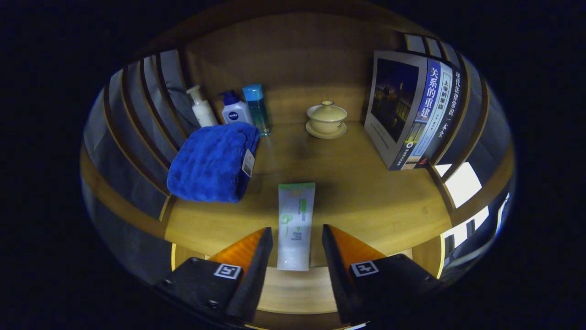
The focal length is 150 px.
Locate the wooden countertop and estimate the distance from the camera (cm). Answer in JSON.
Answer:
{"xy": [366, 201], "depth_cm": 23.0}

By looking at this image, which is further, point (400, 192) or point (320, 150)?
point (320, 150)

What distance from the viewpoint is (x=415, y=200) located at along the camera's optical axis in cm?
21.5

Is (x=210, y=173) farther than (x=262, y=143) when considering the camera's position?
No

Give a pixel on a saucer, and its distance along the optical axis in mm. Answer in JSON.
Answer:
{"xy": [313, 133], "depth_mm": 343}

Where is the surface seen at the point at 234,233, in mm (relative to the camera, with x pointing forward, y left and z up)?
(207, 102, -114)

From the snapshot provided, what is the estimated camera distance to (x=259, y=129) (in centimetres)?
35.5

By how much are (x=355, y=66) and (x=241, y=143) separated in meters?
0.341

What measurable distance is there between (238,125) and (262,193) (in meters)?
0.166

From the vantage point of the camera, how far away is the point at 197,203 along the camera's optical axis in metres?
0.242

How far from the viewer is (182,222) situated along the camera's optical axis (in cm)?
21.2

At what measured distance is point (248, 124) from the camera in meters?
0.289

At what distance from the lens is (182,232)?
0.651 ft

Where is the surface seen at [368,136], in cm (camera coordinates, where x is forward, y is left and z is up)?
(34.6, -18.2, 10.1)

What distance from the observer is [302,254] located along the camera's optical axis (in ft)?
0.591

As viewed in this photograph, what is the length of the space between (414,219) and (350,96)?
1.186ft

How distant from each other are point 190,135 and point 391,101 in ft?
1.480

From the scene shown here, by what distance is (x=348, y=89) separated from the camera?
31.9cm

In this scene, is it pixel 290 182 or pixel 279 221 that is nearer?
pixel 279 221

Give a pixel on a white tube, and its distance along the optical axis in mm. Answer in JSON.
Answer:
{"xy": [295, 224], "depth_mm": 212}

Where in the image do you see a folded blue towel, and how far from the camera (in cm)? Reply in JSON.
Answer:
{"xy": [211, 161], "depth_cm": 23.8}
